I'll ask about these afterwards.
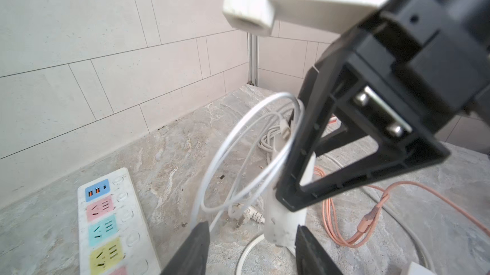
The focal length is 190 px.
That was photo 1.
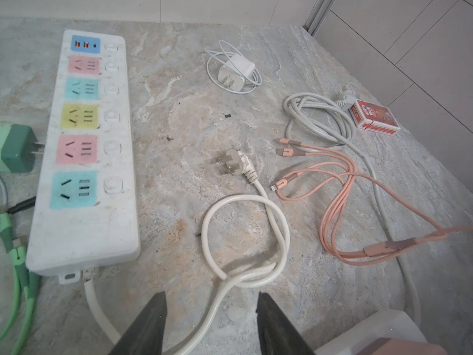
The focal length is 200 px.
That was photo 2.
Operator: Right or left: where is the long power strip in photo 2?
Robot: left
